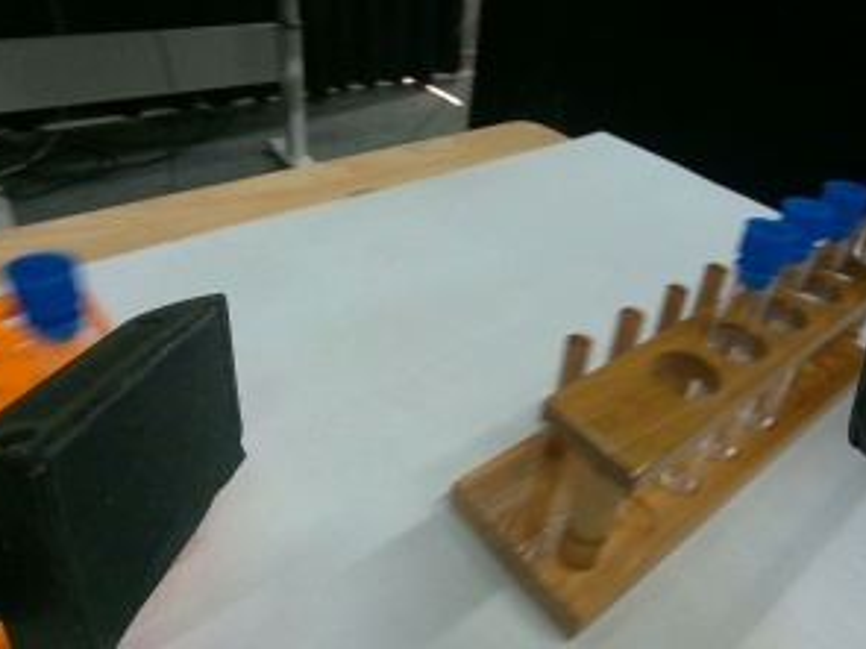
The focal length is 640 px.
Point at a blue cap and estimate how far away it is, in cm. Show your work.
Location: (42, 271)
Edges: (39, 253), (49, 337)
Span in pixels = sqrt((49 - 39)^2 + (337 - 253)^2) = 85 px
Physical span: about 2.1 cm
Distance = focal length * physical span / span in pixels = 640 * 2.1 / 85 = 15.8 cm
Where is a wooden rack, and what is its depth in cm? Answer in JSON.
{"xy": [568, 524], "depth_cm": 21.3}
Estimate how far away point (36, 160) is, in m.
1.656
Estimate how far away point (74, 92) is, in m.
1.435
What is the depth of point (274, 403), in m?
0.284
